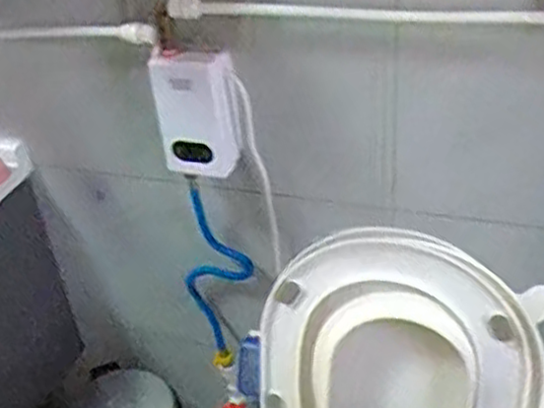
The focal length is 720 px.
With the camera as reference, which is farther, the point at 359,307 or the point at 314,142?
the point at 314,142

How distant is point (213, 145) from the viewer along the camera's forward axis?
3.583 ft

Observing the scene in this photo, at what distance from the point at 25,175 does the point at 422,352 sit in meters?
0.724

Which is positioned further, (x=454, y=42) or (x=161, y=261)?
(x=161, y=261)

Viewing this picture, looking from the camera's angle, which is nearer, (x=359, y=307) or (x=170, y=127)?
(x=359, y=307)

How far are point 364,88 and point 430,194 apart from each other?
0.189 m

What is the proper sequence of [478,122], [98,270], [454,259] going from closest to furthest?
[454,259], [478,122], [98,270]

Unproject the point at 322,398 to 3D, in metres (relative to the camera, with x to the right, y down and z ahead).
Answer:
(0.073, 0.279, 1.032)

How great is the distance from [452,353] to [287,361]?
231 mm

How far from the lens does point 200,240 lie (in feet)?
4.192

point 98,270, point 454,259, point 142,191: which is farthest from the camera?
point 98,270

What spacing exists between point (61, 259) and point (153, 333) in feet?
0.753

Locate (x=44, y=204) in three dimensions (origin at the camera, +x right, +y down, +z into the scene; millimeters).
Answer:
(-416, 1, 1296)

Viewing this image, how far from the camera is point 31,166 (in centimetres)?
122.0

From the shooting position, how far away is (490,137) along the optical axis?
101.4 centimetres

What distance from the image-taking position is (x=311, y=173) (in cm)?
111.9

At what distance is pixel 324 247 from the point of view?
91.8 centimetres

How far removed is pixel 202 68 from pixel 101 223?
0.452 m

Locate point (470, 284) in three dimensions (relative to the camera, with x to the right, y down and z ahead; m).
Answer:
(0.242, 0.098, 0.889)

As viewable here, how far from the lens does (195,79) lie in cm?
101.5

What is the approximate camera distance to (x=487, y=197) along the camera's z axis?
41.64 inches

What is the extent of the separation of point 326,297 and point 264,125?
29.0cm

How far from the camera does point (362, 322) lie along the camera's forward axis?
94.9cm
